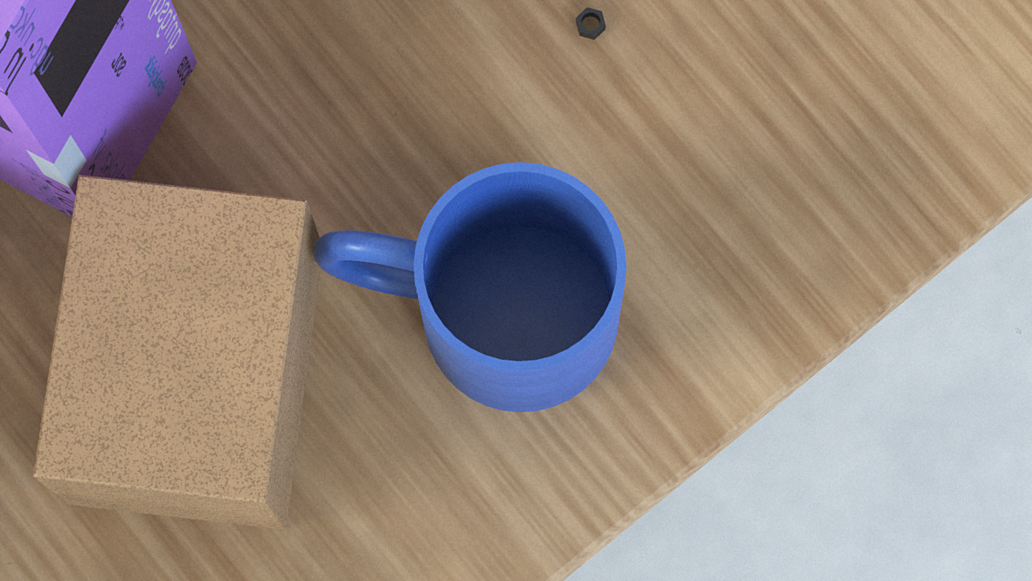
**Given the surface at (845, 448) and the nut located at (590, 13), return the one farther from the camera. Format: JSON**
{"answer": "surface at (845, 448)"}

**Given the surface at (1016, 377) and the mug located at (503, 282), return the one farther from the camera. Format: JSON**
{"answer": "surface at (1016, 377)"}

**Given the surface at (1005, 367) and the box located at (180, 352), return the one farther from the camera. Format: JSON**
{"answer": "surface at (1005, 367)"}

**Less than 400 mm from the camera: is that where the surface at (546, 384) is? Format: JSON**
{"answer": false}

